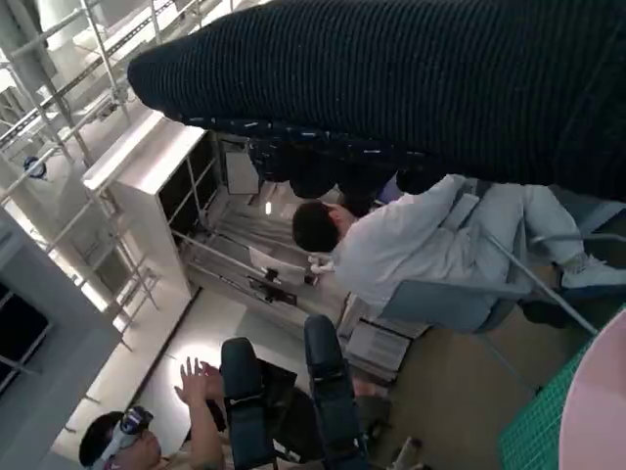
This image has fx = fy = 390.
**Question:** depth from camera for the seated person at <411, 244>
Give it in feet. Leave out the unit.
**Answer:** 4.3

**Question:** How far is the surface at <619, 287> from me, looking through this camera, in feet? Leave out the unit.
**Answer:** 4.3

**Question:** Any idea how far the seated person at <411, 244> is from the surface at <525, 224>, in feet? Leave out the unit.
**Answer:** 1.6

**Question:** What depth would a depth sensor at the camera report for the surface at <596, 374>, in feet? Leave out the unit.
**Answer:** 0.9

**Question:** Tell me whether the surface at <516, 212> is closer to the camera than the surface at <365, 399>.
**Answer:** Yes.

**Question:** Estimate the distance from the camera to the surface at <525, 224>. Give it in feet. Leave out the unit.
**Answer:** 4.8

